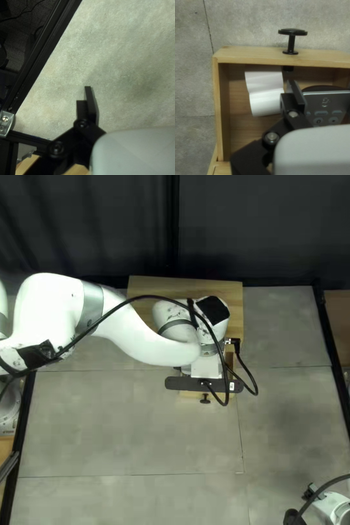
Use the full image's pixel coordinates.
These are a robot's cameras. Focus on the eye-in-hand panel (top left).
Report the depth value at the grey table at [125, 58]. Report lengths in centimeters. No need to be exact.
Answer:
Roughly 23 cm
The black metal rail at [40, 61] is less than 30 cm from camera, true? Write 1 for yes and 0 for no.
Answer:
1
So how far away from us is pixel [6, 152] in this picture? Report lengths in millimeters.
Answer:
Roughly 215 mm
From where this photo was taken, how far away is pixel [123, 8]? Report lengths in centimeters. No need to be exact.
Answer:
Roughly 20 cm
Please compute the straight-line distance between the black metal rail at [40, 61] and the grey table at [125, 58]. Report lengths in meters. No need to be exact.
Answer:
Roughly 0.11 m
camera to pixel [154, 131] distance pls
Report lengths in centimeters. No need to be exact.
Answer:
Roughly 8 cm
